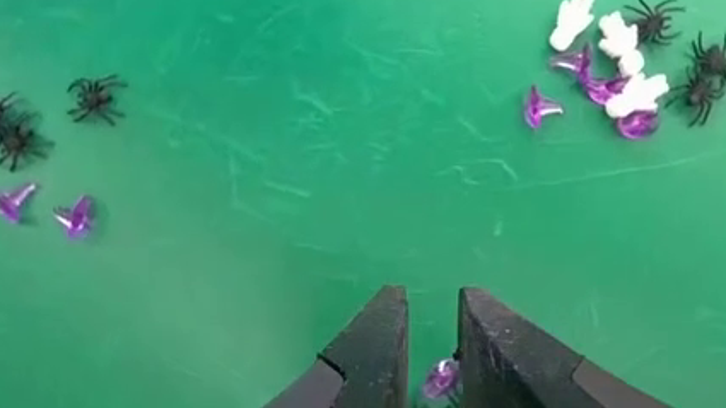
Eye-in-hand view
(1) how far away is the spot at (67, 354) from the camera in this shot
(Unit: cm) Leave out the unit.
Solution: 28.8
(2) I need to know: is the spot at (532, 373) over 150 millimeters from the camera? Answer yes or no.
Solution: no
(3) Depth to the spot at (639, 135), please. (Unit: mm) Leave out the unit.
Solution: 302
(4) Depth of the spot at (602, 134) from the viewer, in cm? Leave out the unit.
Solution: 30.3
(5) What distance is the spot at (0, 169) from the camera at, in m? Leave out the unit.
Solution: 0.307
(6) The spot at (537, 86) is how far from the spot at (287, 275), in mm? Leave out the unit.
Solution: 172
